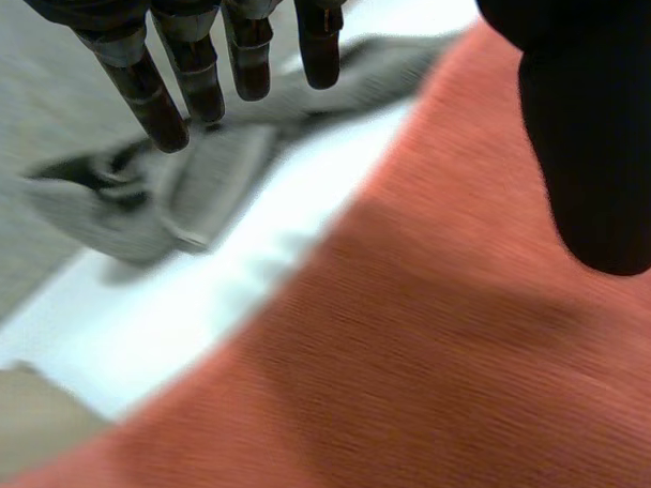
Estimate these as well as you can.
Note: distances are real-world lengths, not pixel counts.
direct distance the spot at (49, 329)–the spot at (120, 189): 14.9 centimeters
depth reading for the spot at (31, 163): 48.0 centimeters
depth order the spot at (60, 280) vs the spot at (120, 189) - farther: the spot at (60, 280)
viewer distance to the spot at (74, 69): 48.9 centimeters
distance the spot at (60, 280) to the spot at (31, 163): 13.8 centimeters
